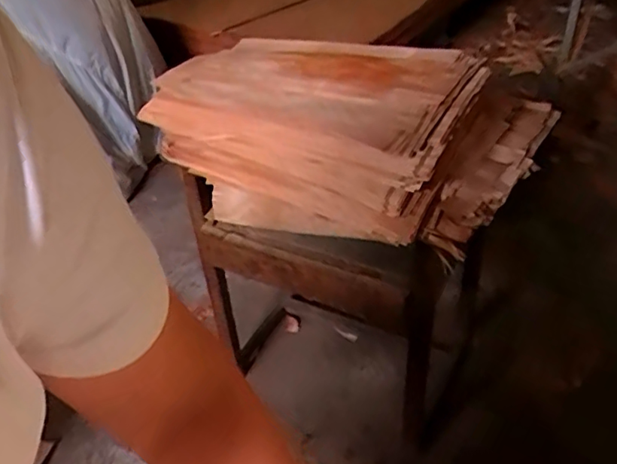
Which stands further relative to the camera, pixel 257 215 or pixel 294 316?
pixel 294 316

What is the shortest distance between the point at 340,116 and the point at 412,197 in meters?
0.21

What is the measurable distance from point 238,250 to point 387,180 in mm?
435

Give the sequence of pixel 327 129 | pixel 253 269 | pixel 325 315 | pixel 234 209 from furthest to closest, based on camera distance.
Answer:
pixel 325 315 > pixel 253 269 > pixel 234 209 > pixel 327 129

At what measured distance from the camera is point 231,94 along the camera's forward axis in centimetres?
119.4

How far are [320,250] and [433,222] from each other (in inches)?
11.68

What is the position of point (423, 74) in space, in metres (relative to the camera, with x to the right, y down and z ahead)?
(0.218, -0.296, 1.069)

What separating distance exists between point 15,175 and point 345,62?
3.447ft

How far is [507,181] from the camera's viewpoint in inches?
38.59

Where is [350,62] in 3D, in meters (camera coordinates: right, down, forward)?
(0.087, -0.351, 1.178)

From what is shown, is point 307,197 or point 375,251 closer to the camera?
point 307,197

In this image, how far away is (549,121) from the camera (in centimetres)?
114.2

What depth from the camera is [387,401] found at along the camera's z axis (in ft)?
5.17

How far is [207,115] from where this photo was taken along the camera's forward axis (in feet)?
3.77

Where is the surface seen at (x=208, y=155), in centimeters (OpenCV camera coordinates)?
(-19.7, -15.0, 110.9)

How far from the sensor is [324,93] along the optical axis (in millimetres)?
1112

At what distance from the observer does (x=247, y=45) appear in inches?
53.61

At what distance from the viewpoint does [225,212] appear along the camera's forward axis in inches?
44.18

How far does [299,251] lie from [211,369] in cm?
82.9

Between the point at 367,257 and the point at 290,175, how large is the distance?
0.25m

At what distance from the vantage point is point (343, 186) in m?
0.98

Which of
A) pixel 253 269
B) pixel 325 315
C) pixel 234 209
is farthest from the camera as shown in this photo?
pixel 325 315
